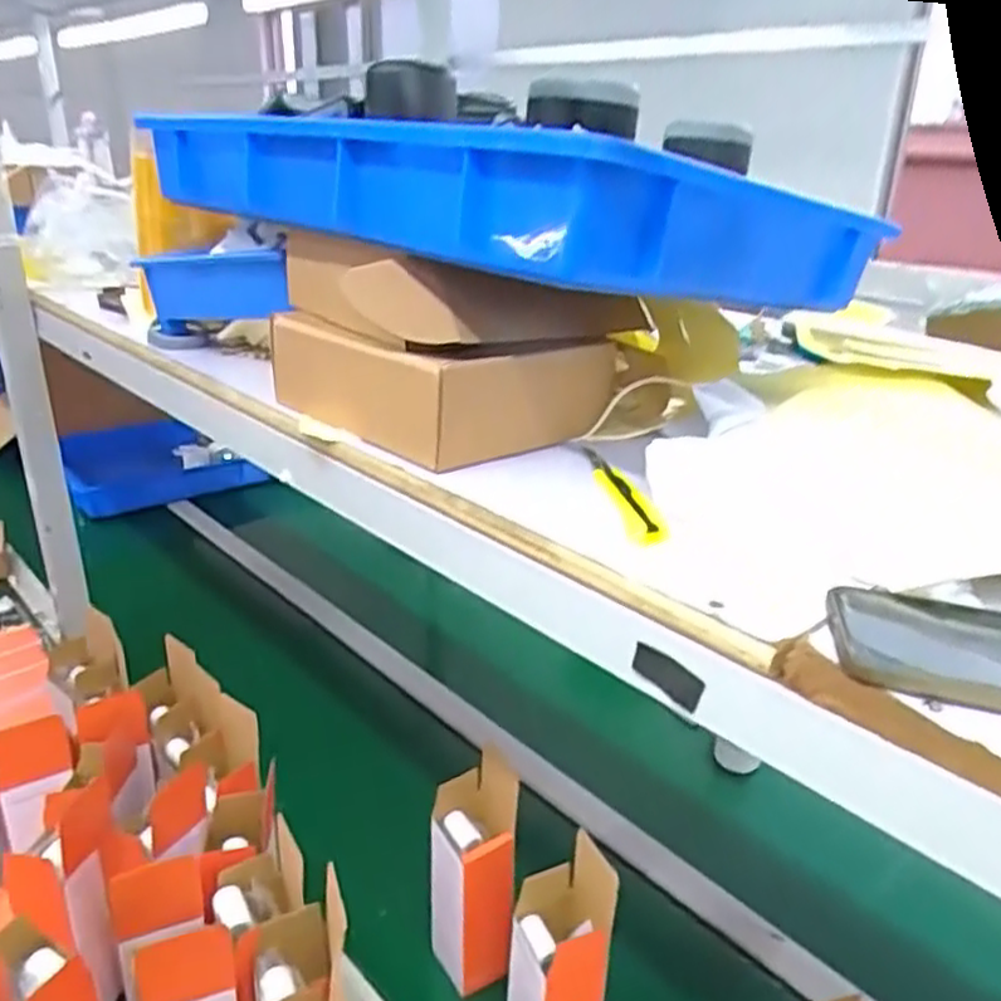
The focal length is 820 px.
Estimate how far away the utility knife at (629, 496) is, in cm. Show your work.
Edge pixels: (592, 450), (649, 546)
Physical size parallel to the image plane: about 6.8 cm
Size in pixels = sqrt((649 - 592)^2 + (546 - 450)^2) = 112 px
Depth = focal length * physical size / size in pixels = 820 * 6.8 / 112 = 49.8 cm
